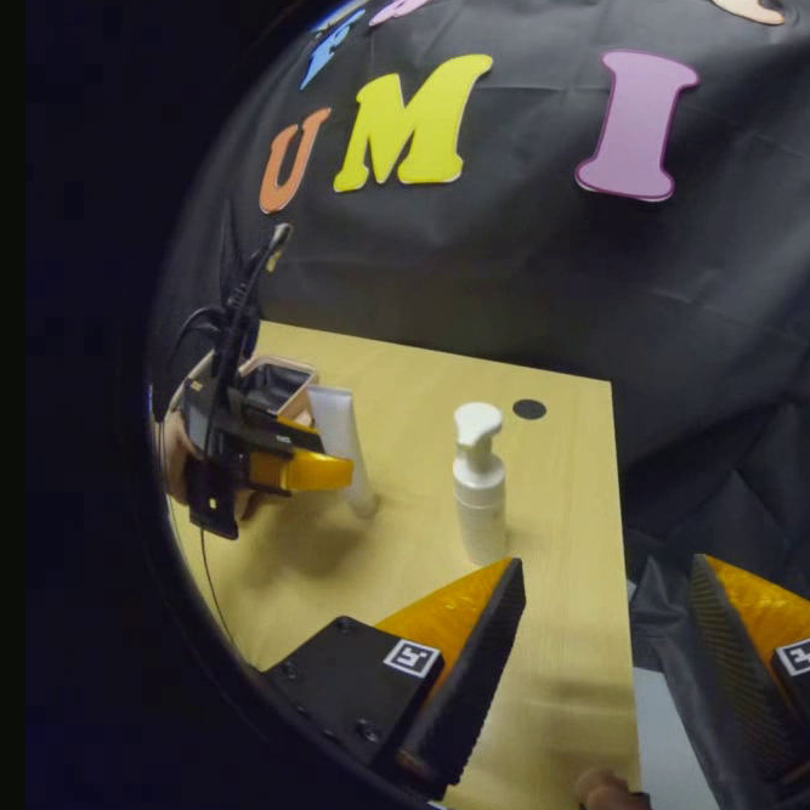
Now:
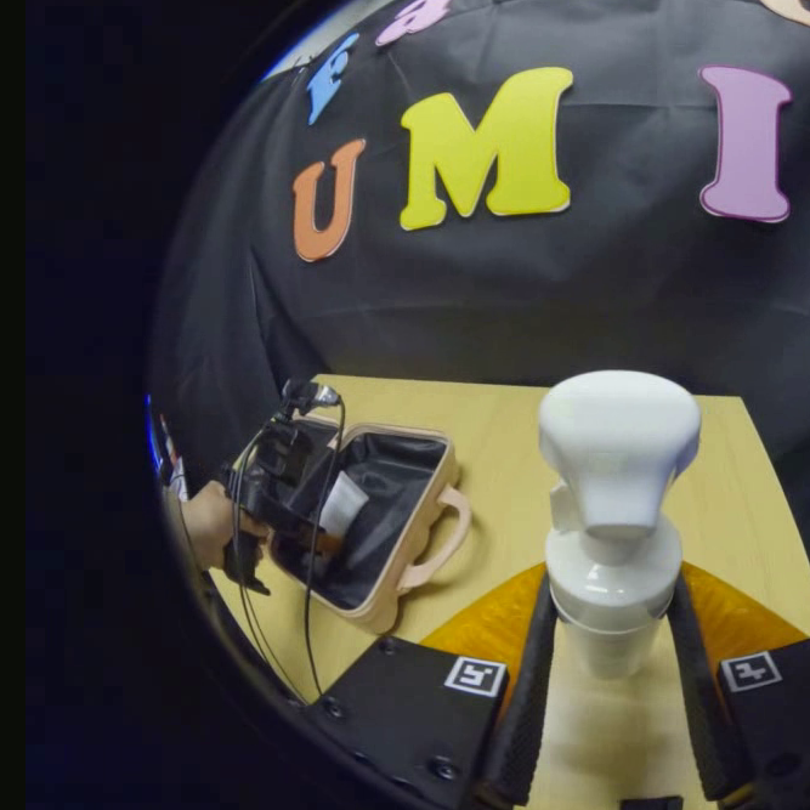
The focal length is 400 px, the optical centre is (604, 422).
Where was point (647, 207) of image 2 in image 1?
[524, 180]
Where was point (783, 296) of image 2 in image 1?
[664, 281]
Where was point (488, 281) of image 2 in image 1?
[384, 243]
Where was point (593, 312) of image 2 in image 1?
[469, 280]
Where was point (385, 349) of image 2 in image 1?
[295, 300]
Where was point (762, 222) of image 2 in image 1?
[640, 201]
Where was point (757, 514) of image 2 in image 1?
[562, 488]
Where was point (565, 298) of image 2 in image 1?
[446, 264]
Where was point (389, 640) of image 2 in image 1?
on the gripper
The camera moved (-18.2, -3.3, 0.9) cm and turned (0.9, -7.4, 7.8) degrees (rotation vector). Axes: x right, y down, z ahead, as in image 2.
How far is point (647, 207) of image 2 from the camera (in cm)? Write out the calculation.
Match in image 1: (524, 180)
Lens distortion: too large to triangulate
Depth by eye ≈ 57.9 cm
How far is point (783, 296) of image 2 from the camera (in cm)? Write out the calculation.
Match in image 1: (664, 281)
Lens distortion: too large to triangulate
Depth by eye ≈ 67.2 cm
